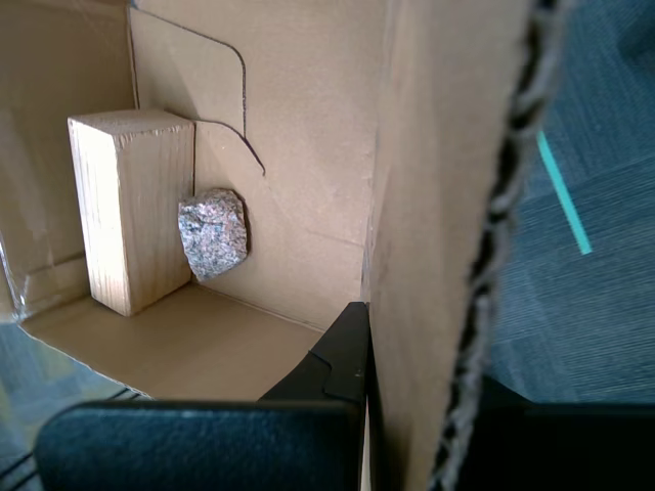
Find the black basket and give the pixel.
not in this picture
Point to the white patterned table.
no white patterned table visible
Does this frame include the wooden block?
yes
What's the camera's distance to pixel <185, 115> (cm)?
25.1 cm
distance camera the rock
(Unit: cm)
24.8 cm
